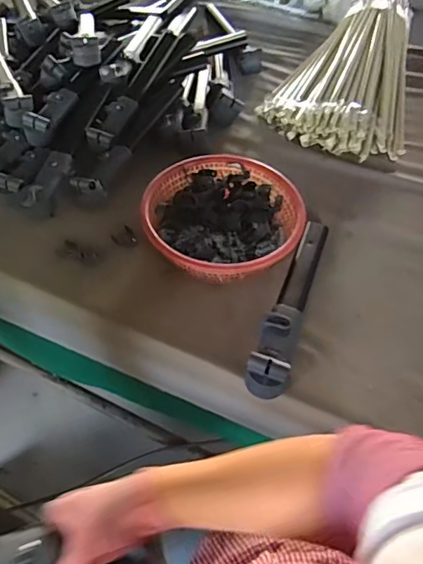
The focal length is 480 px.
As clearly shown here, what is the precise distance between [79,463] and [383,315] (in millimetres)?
1043

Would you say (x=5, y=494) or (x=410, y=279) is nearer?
(x=410, y=279)

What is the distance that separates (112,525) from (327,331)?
55.2cm

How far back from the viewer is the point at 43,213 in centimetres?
96.0

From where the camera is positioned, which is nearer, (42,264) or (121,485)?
(121,485)

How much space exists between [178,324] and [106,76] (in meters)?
0.69

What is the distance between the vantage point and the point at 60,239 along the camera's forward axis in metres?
0.95

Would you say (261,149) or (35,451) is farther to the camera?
(35,451)

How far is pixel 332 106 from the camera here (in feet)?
3.81

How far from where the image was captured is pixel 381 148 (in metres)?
1.15

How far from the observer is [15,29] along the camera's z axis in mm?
1428

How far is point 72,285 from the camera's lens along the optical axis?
900 mm

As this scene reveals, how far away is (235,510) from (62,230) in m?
0.70

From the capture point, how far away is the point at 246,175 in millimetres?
1009

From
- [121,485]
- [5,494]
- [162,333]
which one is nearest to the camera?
[121,485]

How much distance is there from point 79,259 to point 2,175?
278 mm

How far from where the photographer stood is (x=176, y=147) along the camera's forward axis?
107.8cm

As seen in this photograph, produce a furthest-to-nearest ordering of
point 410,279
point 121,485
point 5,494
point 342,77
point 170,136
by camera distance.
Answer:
point 5,494 → point 342,77 → point 170,136 → point 410,279 → point 121,485

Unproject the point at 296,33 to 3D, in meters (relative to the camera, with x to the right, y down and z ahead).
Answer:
(0.266, -0.794, 1.508)

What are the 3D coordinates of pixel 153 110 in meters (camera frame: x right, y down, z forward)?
(-0.140, -0.408, 1.108)

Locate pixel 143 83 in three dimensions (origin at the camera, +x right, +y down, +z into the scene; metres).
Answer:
(-0.173, -0.501, 1.169)

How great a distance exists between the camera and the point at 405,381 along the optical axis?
827 mm

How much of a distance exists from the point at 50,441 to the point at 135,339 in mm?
830
